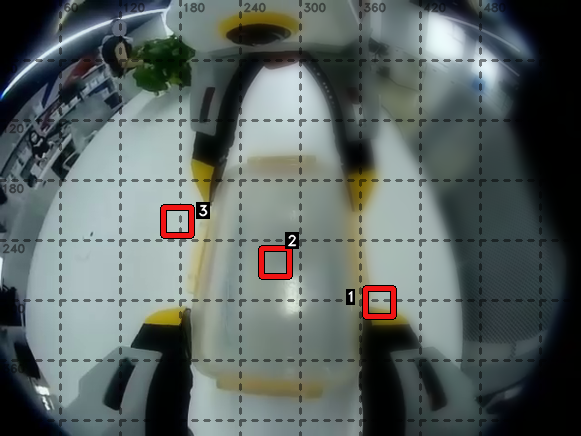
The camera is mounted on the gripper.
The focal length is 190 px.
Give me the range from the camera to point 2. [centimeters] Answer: around 15.3 centimetres
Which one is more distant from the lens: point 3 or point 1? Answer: point 3
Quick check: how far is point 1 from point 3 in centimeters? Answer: around 26.0 centimetres
